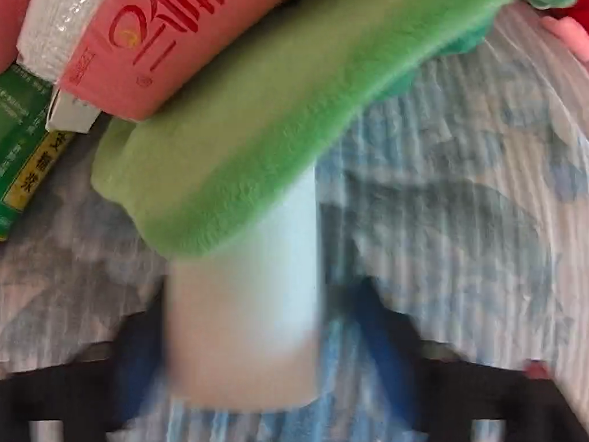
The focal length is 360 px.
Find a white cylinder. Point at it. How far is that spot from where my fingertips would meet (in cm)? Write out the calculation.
Where the fingertips would meet: at (271, 286), depth ≈ 12.9 cm
White cylinder: at (243, 308), depth ≈ 8.9 cm
Ahead = object depth - fingertip depth = 8.9 - 12.9 = -4.0 cm
Right of the fingertips ≈ -0.8 cm
Down from the fingertips ≈ -0.5 cm
Straight-line distance = √(ahead² + right² + down²) = √((-4.0)² + (-0.8)² + (-0.5)²) = 4.1 cm
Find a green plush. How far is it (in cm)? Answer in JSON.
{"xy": [275, 125], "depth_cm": 6.6}
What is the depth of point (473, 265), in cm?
12.6
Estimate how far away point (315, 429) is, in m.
0.11
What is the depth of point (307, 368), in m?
0.09
